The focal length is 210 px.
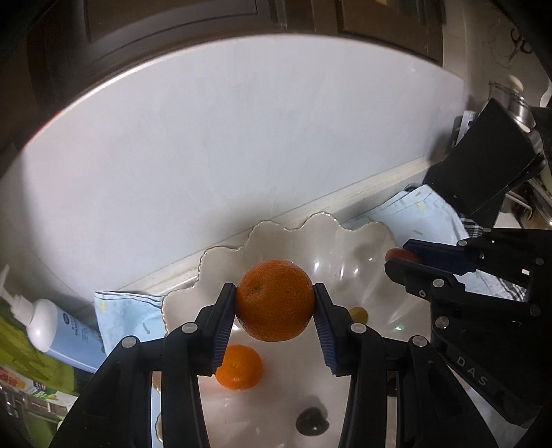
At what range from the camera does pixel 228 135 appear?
6.04 inches

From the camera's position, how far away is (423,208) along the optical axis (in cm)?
26.9

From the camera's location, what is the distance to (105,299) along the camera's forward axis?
0.17 m

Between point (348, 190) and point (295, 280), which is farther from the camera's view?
point (348, 190)

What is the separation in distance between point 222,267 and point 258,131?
0.13 meters

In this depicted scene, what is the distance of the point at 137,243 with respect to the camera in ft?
0.57

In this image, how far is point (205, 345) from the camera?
0.07m

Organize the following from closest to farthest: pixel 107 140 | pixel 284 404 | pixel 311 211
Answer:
pixel 107 140, pixel 284 404, pixel 311 211

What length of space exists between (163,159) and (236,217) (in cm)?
9.7

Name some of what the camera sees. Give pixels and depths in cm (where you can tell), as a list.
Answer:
- white scalloped plate [359, 241]: 20.9 cm
- small yellow fruit [359, 314]: 18.4 cm
- white pump bottle [52, 331]
- dark fruit [311, 420]
- black knife block [490, 165]

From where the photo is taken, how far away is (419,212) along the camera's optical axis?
0.27 meters

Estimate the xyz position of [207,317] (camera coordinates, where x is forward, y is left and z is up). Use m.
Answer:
(0.085, 0.029, -0.037)

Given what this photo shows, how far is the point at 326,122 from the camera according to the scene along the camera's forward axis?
185 mm

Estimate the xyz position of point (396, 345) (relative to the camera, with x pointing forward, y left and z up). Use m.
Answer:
(0.067, -0.050, -0.045)

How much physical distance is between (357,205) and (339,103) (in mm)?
145

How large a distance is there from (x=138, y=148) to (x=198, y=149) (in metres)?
0.05

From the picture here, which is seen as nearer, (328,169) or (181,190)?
(181,190)

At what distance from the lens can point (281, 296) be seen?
10.0 cm
